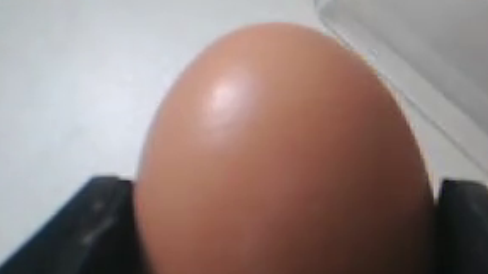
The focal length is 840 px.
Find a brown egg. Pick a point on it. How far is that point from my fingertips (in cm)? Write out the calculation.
Where the fingertips would meet: pixel (289, 235), depth: about 12.0 cm
Brown egg: pixel (283, 198), depth: about 9.8 cm
Ahead = object depth - fingertip depth = 9.8 - 12.0 = -2.2 cm
Right of the fingertips: about -0.1 cm
Down from the fingertips: about -1.0 cm
Total distance = sqrt(ahead^2 + right^2 + down^2) = sqrt((-2.2)^2 + (-0.1)^2 + (-1.0)^2) = 2.4 cm
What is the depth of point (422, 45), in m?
0.223
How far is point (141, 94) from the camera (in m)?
0.254
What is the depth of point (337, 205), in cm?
9.9
